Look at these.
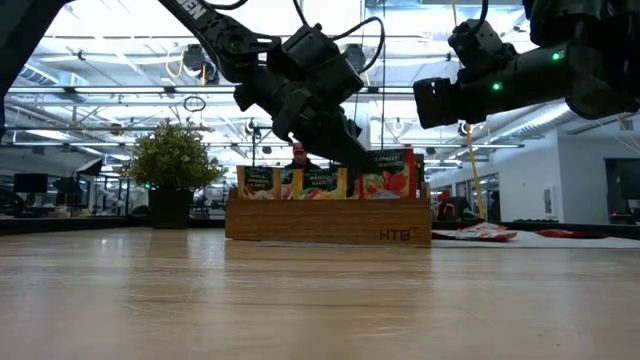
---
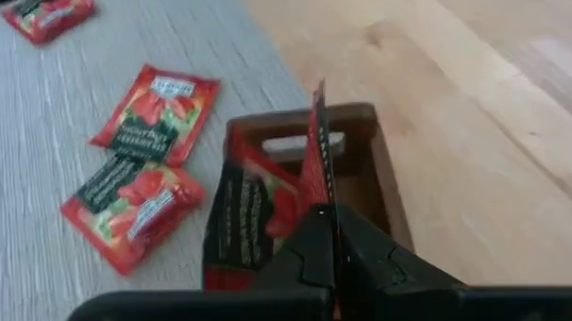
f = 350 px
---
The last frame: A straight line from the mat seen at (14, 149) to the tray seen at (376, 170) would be 24.4 centimeters long.
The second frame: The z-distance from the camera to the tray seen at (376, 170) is 16.6 centimeters.
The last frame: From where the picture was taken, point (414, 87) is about 23.8 centimeters away.
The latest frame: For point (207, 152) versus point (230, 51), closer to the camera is point (207, 152).
